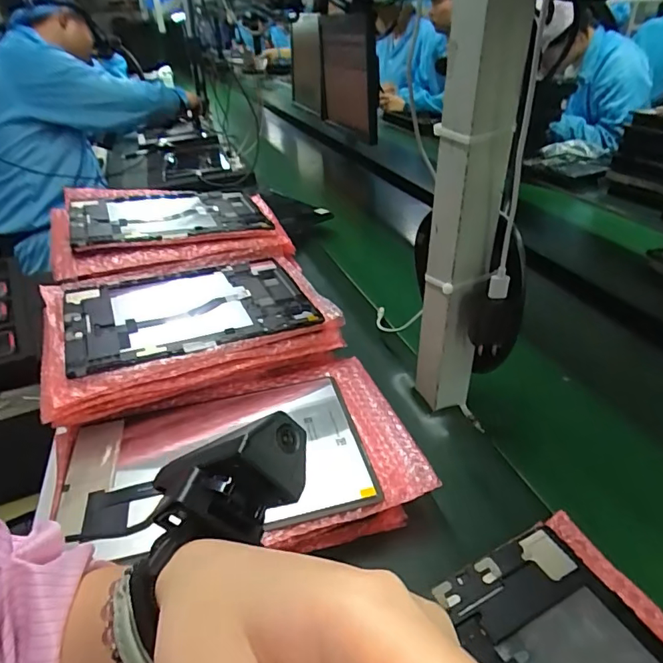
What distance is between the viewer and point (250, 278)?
0.579 metres

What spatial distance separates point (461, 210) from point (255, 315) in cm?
24.1

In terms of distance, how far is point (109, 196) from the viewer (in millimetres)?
681

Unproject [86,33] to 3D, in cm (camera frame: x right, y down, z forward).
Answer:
(-61.2, -74.4, 121.1)

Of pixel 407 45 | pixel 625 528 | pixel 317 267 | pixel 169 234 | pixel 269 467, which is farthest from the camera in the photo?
pixel 407 45

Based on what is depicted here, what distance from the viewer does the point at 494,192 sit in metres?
0.384

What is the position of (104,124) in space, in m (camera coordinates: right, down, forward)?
(-0.579, -0.528, 1.236)

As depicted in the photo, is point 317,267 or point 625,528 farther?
point 317,267

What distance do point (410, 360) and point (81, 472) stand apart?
1.151 ft

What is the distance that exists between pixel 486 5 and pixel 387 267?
0.541 m

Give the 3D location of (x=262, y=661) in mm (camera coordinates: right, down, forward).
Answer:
(-15, 72, 105)

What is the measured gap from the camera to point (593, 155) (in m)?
1.320

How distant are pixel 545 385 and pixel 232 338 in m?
0.349

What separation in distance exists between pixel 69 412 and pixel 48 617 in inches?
8.74

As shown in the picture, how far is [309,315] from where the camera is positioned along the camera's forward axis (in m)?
0.527

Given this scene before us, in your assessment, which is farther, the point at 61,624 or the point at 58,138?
the point at 58,138

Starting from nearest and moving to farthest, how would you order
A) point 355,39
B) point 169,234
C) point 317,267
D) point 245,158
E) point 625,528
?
1. point 625,528
2. point 169,234
3. point 317,267
4. point 355,39
5. point 245,158

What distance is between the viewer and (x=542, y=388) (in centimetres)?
54.4

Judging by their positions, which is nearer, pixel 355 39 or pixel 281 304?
pixel 281 304

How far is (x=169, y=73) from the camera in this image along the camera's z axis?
2.367 metres

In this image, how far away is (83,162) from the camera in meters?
1.337

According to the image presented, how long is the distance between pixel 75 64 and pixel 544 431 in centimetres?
129.1

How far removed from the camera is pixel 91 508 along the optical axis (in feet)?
1.247
